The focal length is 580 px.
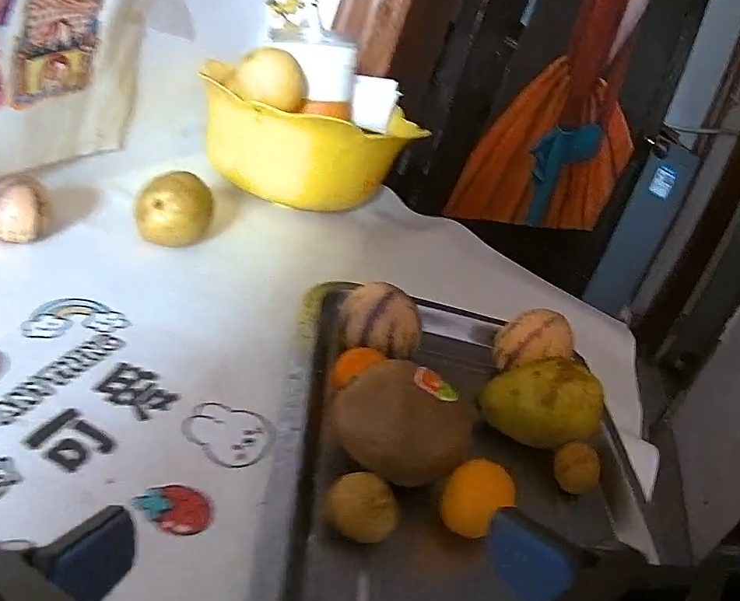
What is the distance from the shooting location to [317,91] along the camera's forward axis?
466 millimetres

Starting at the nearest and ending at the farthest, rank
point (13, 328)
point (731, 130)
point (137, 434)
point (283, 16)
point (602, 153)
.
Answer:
point (137, 434)
point (13, 328)
point (283, 16)
point (602, 153)
point (731, 130)

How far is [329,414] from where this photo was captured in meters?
0.284

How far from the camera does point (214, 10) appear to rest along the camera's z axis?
19.21 inches

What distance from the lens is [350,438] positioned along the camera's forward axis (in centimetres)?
24.5

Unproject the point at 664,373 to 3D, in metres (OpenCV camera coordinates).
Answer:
(1.247, 0.270, 2.202)

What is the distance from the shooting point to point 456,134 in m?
0.863

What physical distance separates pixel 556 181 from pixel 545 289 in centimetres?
62.6

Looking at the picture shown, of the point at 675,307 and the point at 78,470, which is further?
the point at 675,307

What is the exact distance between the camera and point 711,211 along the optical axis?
2.051 metres

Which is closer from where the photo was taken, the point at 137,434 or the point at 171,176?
the point at 137,434

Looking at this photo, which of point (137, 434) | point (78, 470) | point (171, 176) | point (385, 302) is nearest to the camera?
point (78, 470)

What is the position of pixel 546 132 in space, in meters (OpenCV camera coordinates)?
(0.328, -0.314, 1.004)

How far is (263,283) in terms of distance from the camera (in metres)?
0.386

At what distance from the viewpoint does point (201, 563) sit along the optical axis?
18.9 centimetres

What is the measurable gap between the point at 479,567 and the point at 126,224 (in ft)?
1.080

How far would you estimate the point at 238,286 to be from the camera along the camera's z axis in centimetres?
37.0

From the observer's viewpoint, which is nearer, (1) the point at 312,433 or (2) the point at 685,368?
(1) the point at 312,433

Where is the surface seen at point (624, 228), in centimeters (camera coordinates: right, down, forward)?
(83.9, -25.5, 177.1)

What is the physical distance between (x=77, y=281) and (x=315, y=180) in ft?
0.742

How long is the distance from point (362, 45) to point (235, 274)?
330 millimetres

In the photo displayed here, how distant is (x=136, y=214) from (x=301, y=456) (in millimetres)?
212

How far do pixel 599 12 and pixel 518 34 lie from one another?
238 millimetres
